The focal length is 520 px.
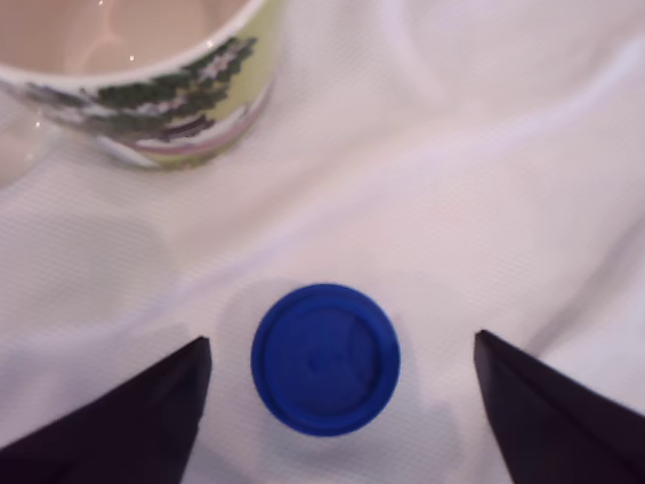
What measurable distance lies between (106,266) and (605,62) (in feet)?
0.67

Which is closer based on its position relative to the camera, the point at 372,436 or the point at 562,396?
the point at 562,396

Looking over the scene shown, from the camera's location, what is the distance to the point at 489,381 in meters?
0.12

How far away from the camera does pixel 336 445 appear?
176mm

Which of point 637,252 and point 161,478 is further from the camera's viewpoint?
point 637,252

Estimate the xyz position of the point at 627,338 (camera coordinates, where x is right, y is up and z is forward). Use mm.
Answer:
(110, -35, 188)

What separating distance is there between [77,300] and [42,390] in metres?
0.03

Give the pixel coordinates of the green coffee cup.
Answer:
(179, 105)

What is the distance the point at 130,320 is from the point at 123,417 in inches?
3.50

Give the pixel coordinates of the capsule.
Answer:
[325, 360]

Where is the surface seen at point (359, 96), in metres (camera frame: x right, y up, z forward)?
(0.014, 0.055, 0.194)

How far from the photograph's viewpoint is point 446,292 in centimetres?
18.6

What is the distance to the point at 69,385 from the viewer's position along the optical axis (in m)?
0.17

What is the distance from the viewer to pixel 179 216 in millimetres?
181

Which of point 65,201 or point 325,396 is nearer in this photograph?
point 325,396

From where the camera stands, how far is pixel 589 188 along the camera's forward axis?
7.76 inches

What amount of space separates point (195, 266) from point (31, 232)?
5.6cm

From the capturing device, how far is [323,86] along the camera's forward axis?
0.19 meters

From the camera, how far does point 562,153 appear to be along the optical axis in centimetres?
19.8
